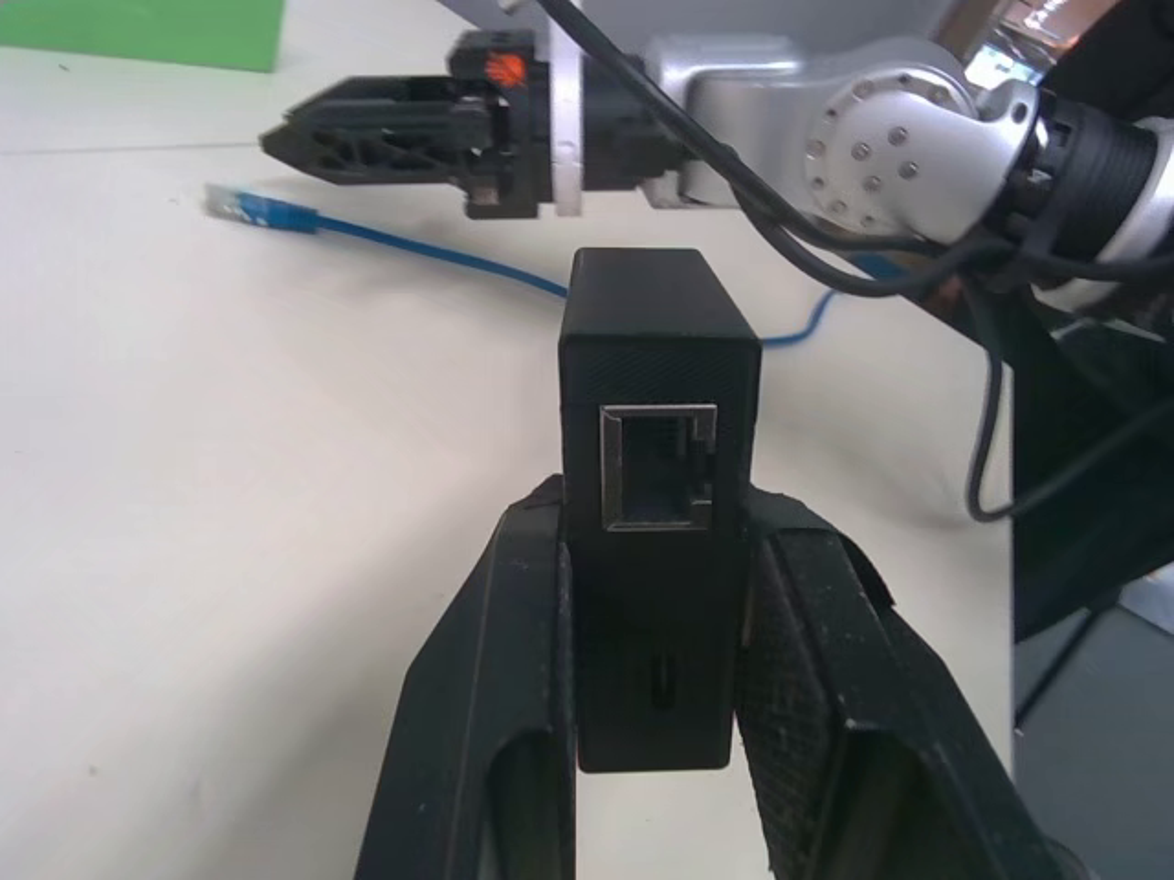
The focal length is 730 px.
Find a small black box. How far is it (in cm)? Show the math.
Location: (657, 349)
Edge pixels: (565, 510), (743, 510)
Apparent size = 743 - 565 = 178 px
Real size ≈ 1.9 cm
Depth = focal length * real size / apparent size = 730 * 1.9 / 178 = 7.8 cm
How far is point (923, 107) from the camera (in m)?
0.226
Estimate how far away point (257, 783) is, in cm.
16.3
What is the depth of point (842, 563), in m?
0.073
